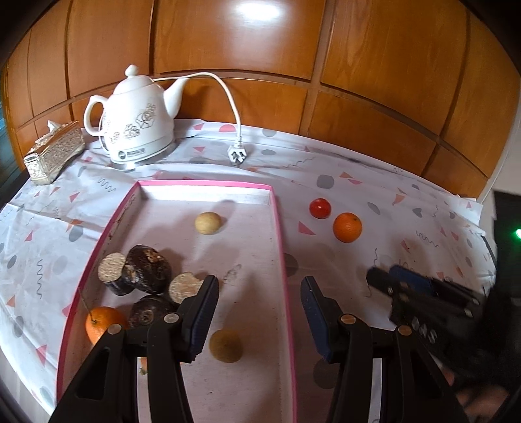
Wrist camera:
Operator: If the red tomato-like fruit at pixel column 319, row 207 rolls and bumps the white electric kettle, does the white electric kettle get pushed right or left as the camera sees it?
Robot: left
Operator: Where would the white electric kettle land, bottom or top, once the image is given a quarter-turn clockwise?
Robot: top
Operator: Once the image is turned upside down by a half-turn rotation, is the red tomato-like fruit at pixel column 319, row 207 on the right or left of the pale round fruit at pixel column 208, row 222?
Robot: left
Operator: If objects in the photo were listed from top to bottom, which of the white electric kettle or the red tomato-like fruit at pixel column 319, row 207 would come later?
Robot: the red tomato-like fruit
